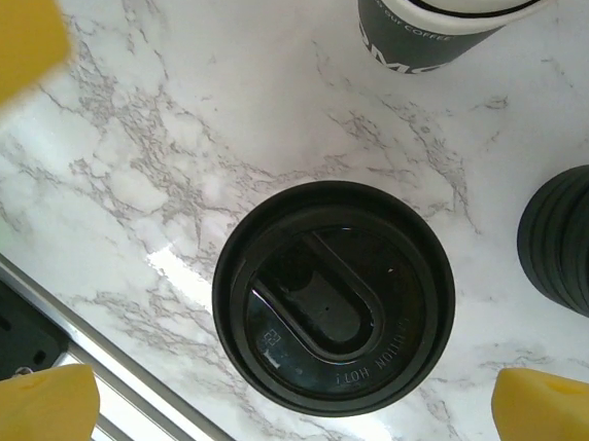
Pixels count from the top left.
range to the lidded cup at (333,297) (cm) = 13.3
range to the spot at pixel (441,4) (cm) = 13.4
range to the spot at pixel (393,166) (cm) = 25.0
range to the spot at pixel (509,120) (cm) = 24.4
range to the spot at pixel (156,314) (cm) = 26.8
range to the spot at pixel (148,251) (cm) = 26.5
